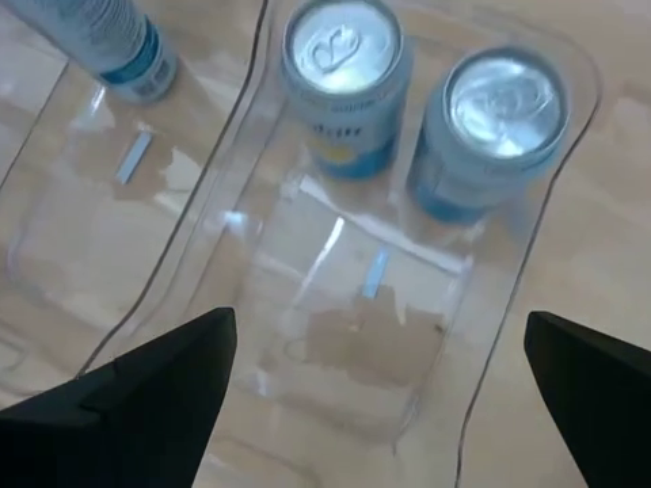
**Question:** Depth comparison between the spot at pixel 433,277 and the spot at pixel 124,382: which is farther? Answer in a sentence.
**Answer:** When the spot at pixel 433,277 and the spot at pixel 124,382 are compared by camera distance, the farther is the spot at pixel 433,277.

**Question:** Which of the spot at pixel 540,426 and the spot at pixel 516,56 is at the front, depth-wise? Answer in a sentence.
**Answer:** In the depth comparison of the spot at pixel 540,426 and the spot at pixel 516,56, the closer one is the spot at pixel 516,56.

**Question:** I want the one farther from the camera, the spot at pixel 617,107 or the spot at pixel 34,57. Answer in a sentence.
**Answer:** Between the spot at pixel 617,107 and the spot at pixel 34,57, the more distant from the lens is the spot at pixel 34,57.

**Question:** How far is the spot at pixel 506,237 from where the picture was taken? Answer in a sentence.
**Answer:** The spot at pixel 506,237 has a depth from the camera of 30.3 cm.

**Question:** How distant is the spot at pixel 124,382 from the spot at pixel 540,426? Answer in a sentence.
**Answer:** Measured in 3D, the distance from the spot at pixel 540,426 to the spot at pixel 124,382 is 29.7 cm.

